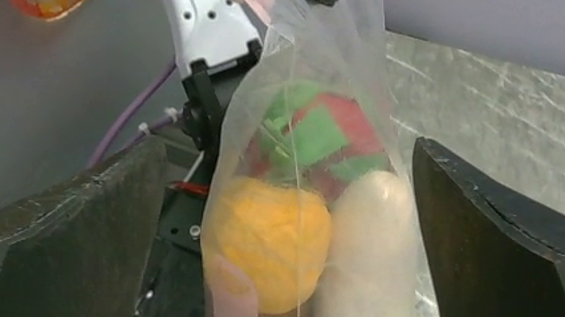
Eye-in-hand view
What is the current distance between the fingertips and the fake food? approx. 3.2 inches
